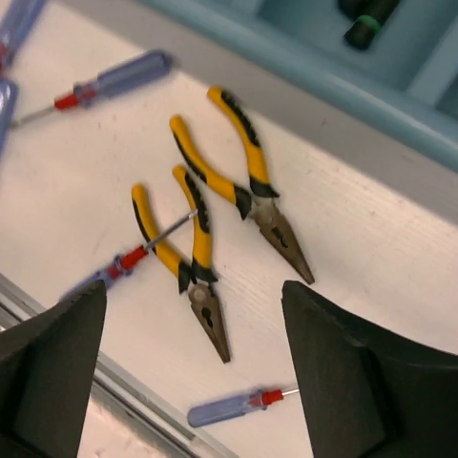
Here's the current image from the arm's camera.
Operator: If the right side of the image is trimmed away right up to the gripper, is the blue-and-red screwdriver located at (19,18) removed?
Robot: no
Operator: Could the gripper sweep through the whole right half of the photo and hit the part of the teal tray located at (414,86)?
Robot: yes
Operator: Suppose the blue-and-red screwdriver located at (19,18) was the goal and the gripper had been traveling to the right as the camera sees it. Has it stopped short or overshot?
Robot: overshot
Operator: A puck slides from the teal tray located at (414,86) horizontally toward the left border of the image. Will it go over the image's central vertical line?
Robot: yes
